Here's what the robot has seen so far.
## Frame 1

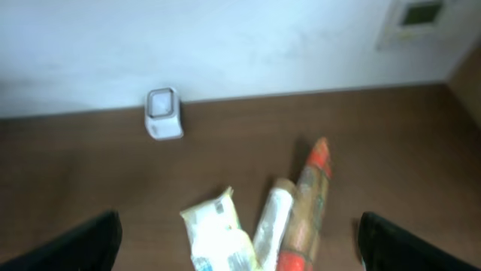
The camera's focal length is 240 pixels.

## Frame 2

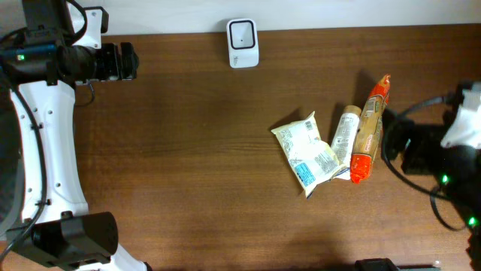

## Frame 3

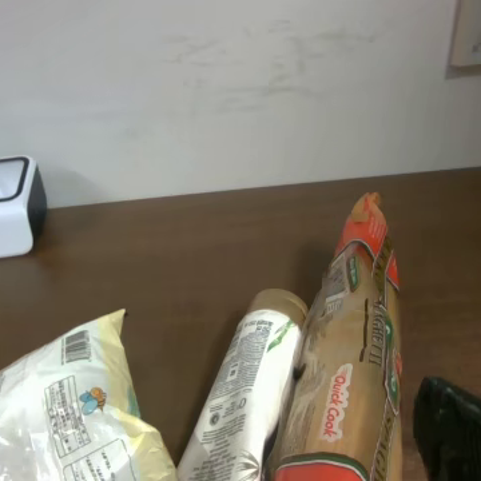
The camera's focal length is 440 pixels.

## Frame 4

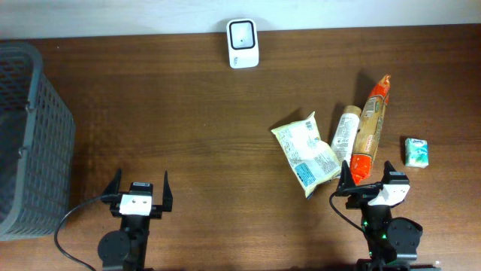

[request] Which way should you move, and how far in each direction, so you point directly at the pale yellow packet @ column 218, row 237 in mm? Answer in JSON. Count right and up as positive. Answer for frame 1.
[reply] {"right_mm": -40, "up_mm": -297}
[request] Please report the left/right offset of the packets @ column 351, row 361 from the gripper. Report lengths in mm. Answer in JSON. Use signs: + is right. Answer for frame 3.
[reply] {"right_mm": 84}
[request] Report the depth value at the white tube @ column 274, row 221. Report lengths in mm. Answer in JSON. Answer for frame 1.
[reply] {"value_mm": 477}
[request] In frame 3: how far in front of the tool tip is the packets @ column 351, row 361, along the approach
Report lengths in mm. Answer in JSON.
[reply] {"value_mm": 120}
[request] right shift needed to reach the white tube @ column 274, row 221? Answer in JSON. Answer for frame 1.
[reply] {"value": true}
